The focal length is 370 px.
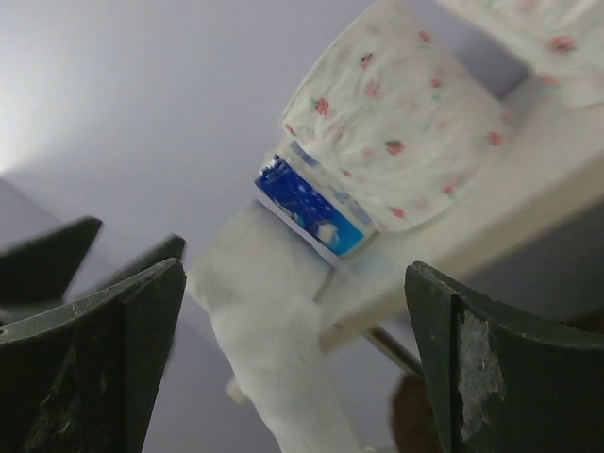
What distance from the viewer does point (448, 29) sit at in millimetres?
306

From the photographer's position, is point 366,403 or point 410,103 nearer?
point 410,103

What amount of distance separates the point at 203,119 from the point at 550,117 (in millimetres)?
369

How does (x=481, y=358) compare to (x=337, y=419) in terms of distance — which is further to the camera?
(x=337, y=419)

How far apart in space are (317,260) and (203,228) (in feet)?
0.893

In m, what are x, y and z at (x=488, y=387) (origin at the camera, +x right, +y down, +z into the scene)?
(0.039, 0.035, 0.079)

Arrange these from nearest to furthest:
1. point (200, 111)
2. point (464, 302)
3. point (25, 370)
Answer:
point (25, 370) < point (464, 302) < point (200, 111)

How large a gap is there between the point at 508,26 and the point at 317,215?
0.645 ft

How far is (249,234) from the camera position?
1.066 ft

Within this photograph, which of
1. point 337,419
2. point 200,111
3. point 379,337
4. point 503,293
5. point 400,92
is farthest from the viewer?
point 379,337

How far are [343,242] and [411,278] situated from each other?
19.1 cm

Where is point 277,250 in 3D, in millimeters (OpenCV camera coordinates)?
(-28, 24, 329)

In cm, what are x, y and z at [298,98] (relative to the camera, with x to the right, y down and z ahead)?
(-0.6, -7.5, 22.2)

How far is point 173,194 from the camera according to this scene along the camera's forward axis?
0.548 metres

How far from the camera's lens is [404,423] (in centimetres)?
33.8

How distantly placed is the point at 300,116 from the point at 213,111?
0.245 m

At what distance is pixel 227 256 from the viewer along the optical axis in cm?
31.4

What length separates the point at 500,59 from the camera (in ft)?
0.989

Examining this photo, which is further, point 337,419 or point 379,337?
point 379,337

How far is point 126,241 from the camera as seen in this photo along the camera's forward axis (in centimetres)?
65.8

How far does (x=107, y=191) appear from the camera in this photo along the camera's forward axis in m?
0.597

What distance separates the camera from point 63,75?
0.481 m

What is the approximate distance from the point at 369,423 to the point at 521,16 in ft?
2.176
